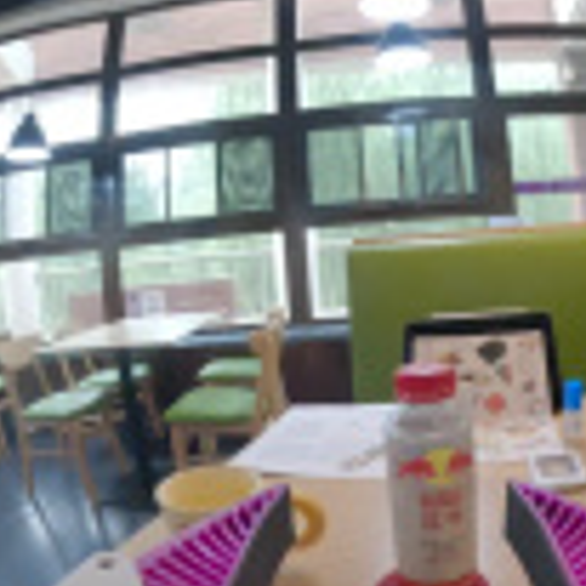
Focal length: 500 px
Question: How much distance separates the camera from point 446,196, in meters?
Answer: about 2.858 meters

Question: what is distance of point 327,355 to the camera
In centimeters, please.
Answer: about 240.2 centimeters

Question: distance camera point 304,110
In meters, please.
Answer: about 2.983 meters

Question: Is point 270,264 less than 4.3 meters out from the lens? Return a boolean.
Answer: true

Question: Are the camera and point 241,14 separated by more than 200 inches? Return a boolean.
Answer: false

